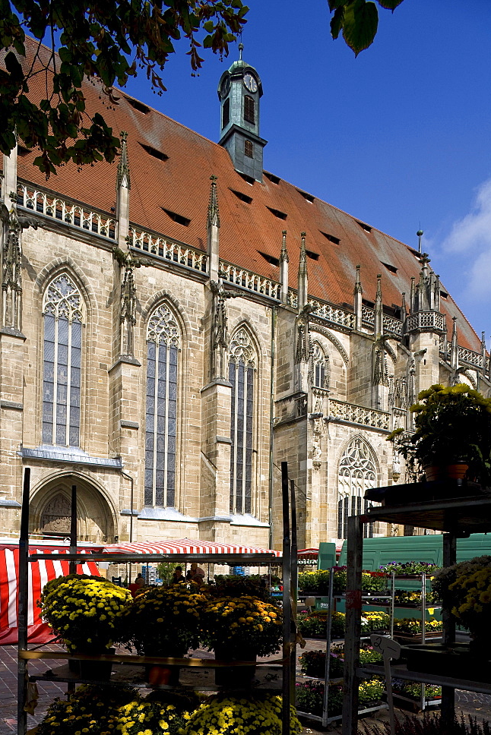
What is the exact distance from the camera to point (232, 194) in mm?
29537

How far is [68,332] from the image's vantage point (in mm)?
19497

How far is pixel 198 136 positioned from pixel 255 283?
394 inches

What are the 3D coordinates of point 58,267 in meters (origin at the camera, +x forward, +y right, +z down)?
(19.40, -5.18, -2.78)

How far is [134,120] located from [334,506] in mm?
17085

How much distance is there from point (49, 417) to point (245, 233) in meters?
12.5

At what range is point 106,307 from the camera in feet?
66.1

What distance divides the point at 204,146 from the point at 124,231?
12.1m

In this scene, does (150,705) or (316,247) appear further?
(316,247)

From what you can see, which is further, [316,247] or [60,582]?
[316,247]

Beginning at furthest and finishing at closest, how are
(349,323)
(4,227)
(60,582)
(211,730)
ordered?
(349,323) > (4,227) > (60,582) > (211,730)

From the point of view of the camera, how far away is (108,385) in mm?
19692

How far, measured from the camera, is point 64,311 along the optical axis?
19.5 meters

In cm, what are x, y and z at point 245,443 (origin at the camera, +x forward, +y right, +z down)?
(2346, 1, 256)

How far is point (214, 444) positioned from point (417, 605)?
12.0 metres

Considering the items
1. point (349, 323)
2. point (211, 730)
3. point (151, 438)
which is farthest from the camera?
point (349, 323)

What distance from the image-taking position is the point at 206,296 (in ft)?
74.1

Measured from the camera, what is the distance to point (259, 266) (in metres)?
26.3

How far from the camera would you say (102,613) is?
182 inches

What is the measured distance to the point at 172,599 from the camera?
14.7ft

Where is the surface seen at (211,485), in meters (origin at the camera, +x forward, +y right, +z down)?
(20.79, -1.01, 3.51)

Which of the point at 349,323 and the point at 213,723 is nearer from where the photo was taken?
the point at 213,723

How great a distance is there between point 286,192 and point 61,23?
30.4 m
